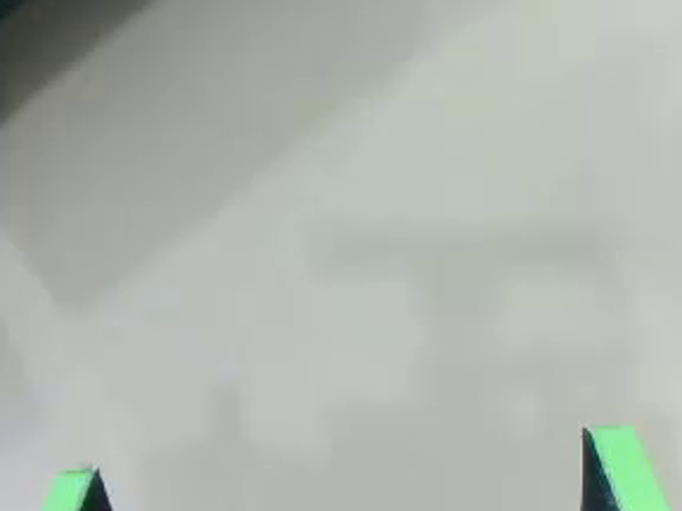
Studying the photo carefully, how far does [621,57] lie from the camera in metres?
0.241

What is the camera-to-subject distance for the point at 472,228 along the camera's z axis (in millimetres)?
244

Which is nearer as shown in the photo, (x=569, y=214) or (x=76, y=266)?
(x=569, y=214)

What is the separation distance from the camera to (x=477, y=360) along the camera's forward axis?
24.2 cm

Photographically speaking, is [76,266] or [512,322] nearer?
[512,322]

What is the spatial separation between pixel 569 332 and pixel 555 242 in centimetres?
2.6

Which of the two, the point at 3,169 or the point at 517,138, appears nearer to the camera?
the point at 517,138

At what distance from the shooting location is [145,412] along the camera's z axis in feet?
0.837

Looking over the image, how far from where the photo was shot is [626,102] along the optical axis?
0.240 metres

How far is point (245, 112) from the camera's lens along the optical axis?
256mm

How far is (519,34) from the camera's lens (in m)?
0.246

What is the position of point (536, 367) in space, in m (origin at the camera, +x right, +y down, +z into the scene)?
(0.055, 0.032, 0.239)

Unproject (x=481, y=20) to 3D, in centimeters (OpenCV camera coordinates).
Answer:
(4.2, -7.0, 24.8)

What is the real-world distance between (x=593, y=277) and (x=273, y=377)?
0.097 meters

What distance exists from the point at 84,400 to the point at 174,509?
4.4 centimetres

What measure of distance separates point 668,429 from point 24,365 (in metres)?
0.198

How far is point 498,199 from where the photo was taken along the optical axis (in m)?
0.244

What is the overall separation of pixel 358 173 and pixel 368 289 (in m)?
0.034

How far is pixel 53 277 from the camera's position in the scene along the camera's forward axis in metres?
0.262

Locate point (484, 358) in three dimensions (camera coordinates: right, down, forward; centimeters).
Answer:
(4.1, 2.9, 24.2)

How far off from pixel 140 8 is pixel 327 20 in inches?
2.42
